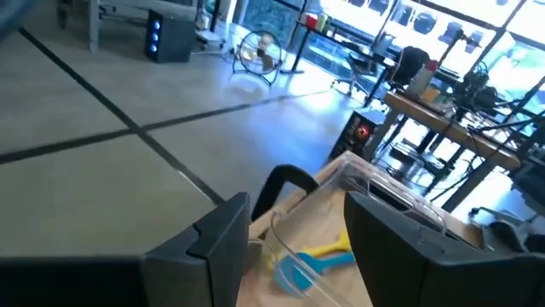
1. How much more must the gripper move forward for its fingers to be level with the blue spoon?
About 18cm.
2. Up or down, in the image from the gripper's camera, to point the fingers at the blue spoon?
Down.
